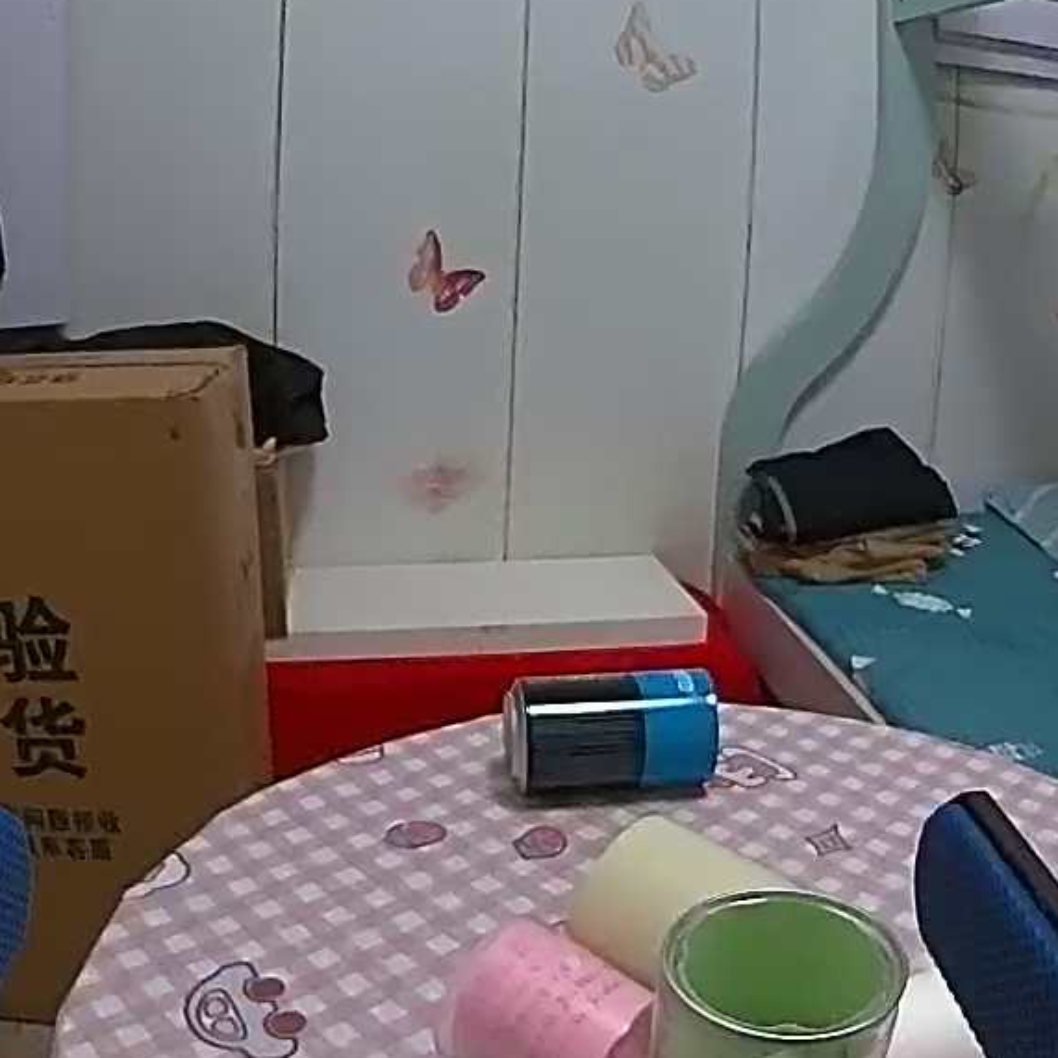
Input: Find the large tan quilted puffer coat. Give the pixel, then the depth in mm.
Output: I don't see a large tan quilted puffer coat.
Input: Where in the image can you see a pink roll?
Output: (543,1025)
Input: Point to the blue can, then give the depth in mm.
Output: (614,732), 592 mm
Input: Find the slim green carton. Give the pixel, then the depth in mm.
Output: I don't see any slim green carton in this image.
